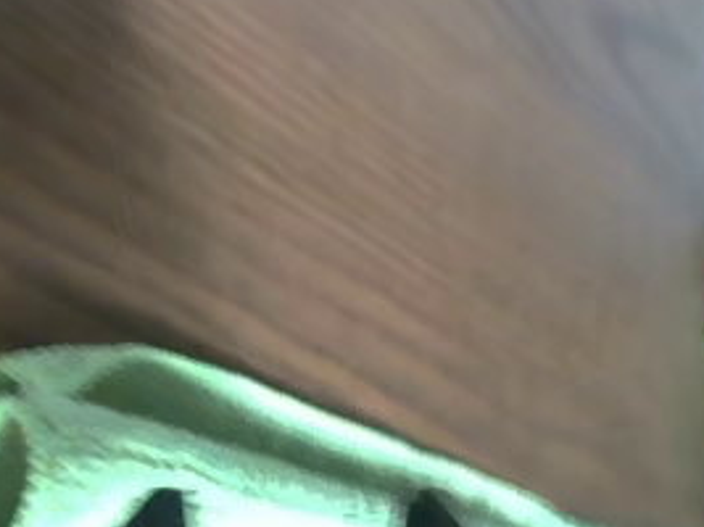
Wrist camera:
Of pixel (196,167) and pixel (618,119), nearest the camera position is pixel (196,167).
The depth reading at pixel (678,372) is 45.7 cm.
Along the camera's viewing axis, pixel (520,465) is 34.2 cm out.
